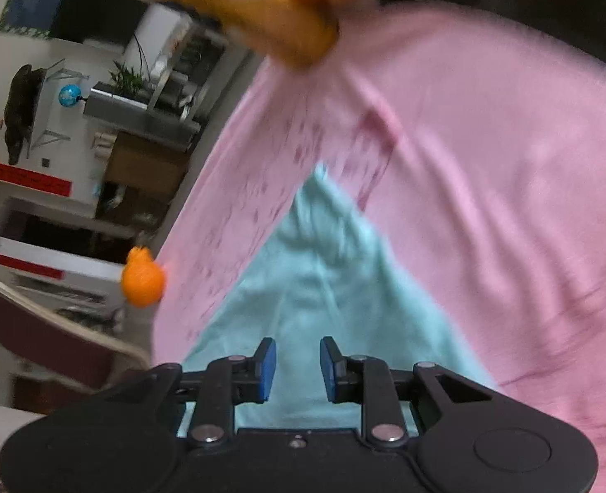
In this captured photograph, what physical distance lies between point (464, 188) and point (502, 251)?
0.041m

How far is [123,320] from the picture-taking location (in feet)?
11.312

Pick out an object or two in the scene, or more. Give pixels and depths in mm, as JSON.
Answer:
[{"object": "pink blanket", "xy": [499, 193], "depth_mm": 132}]

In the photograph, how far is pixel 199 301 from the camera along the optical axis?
0.390 m

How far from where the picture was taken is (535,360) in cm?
9.8

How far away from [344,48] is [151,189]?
224.5 cm

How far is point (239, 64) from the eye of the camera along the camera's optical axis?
6.255 feet

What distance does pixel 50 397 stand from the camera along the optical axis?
5.066 ft

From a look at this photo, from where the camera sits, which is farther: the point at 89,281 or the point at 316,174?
the point at 89,281

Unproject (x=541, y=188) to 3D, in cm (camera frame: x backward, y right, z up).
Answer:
(-11.4, 11.4, 3.1)

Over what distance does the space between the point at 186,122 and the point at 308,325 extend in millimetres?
2214

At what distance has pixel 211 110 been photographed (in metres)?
2.102

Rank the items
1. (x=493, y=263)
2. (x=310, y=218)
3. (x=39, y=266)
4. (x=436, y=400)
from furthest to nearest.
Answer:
(x=39, y=266) → (x=310, y=218) → (x=493, y=263) → (x=436, y=400)

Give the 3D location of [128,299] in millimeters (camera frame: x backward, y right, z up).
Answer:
(-506, -326, -93)

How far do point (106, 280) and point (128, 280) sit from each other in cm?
329.8

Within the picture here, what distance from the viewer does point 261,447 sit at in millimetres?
50

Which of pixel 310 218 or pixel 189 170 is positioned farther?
pixel 189 170

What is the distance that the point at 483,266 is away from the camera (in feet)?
0.430
